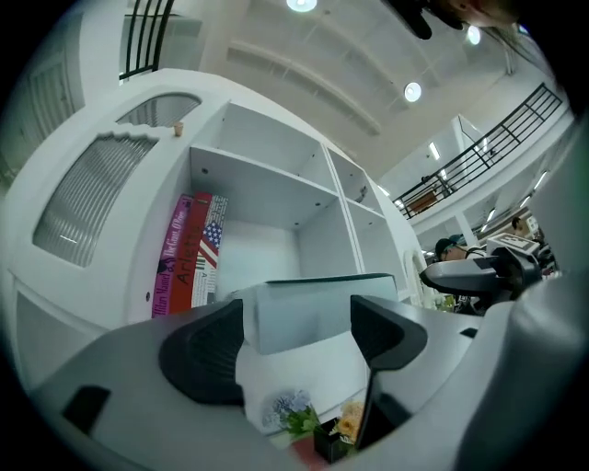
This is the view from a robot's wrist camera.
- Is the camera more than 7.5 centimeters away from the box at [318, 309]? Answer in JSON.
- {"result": true}
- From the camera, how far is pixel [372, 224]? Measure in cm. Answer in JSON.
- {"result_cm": 56.6}
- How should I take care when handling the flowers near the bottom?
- Hold them by the base and avoid crushing the petals.
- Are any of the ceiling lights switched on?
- Yes, several lights overhead are glowing.
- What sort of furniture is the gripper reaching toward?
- A white shelving unit with open compartments
